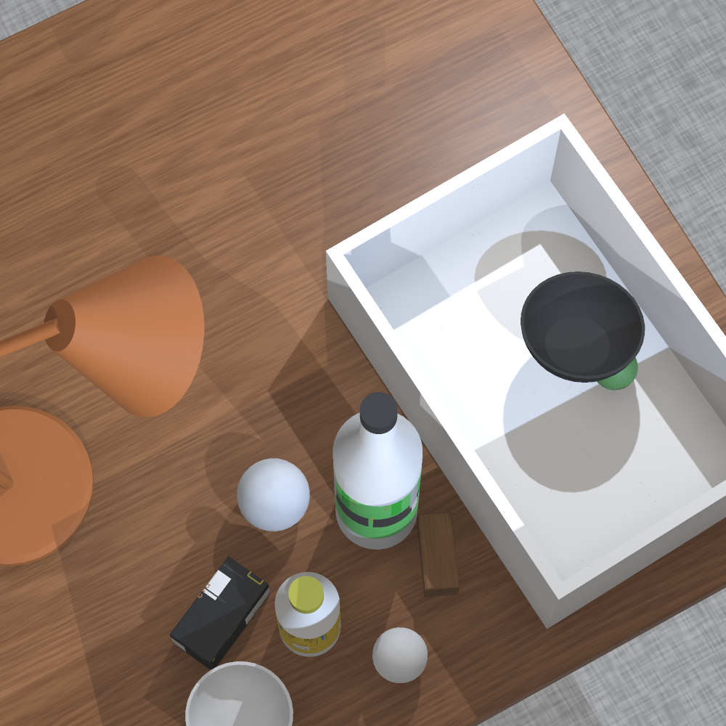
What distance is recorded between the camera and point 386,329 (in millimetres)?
1870

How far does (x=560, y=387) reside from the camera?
197.6cm

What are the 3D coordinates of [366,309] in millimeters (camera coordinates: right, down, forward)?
(3, -48, 1877)

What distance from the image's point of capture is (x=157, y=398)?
63.97 inches

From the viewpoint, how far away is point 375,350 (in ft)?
6.34

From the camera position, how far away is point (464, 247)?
2.02m

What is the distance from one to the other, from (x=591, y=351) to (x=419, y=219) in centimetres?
20.1

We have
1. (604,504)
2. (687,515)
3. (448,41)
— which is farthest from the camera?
(448,41)

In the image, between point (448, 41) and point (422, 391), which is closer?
point (422, 391)

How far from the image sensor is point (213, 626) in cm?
186.2

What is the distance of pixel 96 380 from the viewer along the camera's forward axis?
1.62 m

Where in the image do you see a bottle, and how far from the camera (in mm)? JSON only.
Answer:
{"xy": [308, 613], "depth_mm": 1789}

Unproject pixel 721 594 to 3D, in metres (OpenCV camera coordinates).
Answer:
(0.491, 0.318, 2.866)

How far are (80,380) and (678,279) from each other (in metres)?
0.57

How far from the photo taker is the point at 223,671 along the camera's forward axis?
186.9 centimetres

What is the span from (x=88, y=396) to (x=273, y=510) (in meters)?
0.23

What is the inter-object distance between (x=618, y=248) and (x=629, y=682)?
1.02 m

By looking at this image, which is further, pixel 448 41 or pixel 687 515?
pixel 448 41
